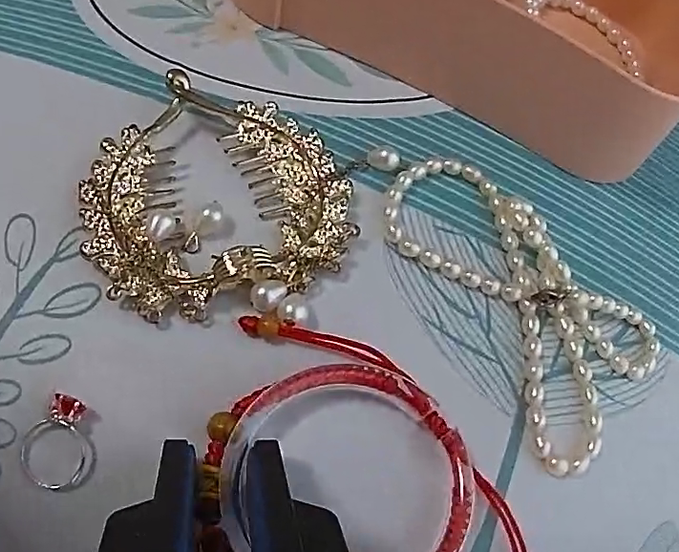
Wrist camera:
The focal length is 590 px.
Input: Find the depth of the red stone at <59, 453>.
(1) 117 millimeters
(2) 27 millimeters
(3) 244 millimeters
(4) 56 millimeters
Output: (1) 117 millimeters
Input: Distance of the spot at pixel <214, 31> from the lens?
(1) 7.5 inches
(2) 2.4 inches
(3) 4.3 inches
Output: (1) 7.5 inches
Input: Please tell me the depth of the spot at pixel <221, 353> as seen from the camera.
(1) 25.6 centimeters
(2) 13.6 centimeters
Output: (2) 13.6 centimeters
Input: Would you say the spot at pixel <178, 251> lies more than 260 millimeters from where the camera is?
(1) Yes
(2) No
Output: (2) No
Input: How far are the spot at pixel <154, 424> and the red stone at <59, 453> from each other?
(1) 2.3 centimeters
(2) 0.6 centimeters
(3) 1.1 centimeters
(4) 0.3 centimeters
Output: (1) 2.3 centimeters
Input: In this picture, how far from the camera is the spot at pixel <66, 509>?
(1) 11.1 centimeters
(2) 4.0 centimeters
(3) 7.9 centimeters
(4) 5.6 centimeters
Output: (1) 11.1 centimeters
